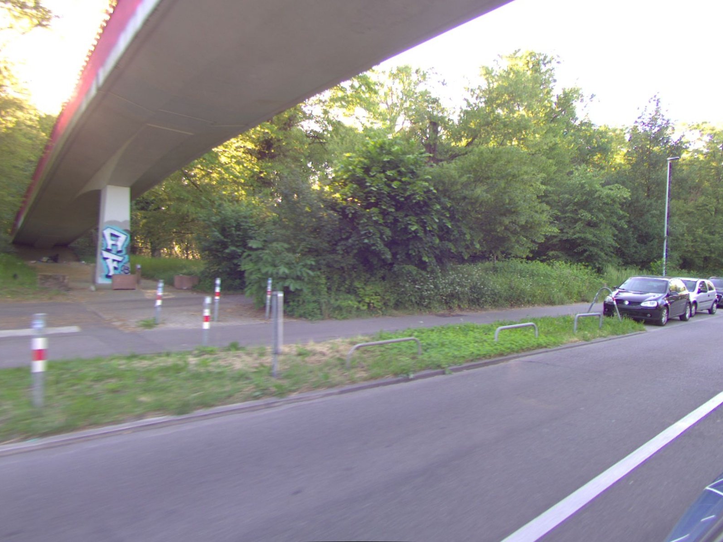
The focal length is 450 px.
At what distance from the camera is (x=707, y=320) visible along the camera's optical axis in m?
15.2

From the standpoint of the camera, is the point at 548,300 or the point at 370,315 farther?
the point at 548,300

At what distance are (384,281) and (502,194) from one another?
461cm

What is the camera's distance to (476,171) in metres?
13.9

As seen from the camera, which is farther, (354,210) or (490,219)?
(490,219)

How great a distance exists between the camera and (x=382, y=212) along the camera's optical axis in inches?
505

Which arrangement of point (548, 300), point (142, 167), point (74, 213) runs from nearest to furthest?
point (142, 167) → point (548, 300) → point (74, 213)

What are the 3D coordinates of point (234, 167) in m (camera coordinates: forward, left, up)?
(21.46, 6.09, 4.76)

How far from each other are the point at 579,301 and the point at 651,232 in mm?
14209

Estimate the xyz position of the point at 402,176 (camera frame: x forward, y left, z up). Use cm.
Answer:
(1323, -123, 270)

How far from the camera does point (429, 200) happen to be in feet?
42.1

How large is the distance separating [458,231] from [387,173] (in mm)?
2658

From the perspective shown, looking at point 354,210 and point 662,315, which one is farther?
point 662,315

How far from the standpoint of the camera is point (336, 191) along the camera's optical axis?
12898mm

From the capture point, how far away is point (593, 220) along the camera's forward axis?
26881 millimetres

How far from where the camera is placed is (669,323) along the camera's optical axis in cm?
1387

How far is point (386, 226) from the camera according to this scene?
11.9m

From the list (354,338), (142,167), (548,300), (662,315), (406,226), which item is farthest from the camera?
(548,300)

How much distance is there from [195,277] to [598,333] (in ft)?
44.7

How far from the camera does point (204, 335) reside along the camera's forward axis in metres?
8.42

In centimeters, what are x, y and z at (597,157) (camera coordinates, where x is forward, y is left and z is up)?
(4232, -2231, 1034)

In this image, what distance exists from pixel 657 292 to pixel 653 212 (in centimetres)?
1965

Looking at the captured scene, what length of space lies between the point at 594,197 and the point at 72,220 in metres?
31.5
